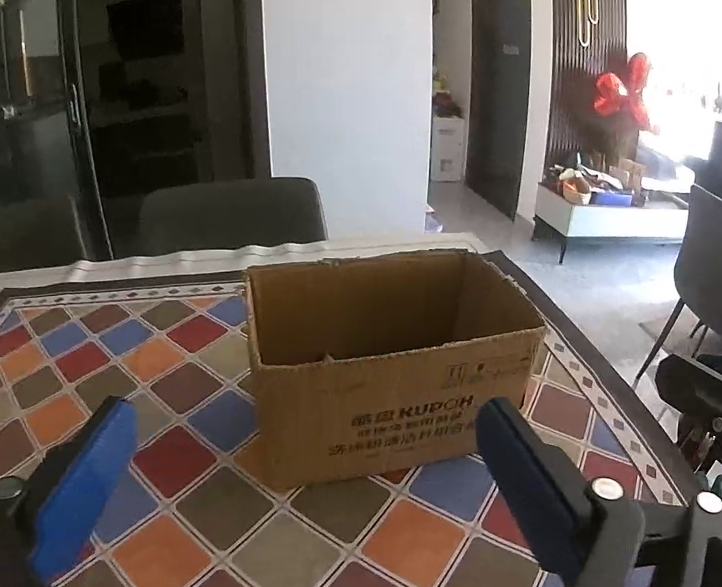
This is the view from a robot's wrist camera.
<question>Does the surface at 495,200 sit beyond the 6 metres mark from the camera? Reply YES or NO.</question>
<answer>NO</answer>
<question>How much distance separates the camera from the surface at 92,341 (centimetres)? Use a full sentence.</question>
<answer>The z-distance from the camera to the surface at 92,341 is 49.7 centimetres.</answer>
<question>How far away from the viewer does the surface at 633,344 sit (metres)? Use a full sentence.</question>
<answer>The surface at 633,344 is at a depth of 1.701 metres.</answer>
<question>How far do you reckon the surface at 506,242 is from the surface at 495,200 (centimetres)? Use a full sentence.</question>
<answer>The real-world distance between the surface at 506,242 and the surface at 495,200 is approximately 79.1 centimetres.</answer>
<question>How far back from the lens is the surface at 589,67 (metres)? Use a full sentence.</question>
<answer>The camera is separated from the surface at 589,67 by 2.089 metres.</answer>
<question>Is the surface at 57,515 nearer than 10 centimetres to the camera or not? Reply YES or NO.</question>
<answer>YES</answer>
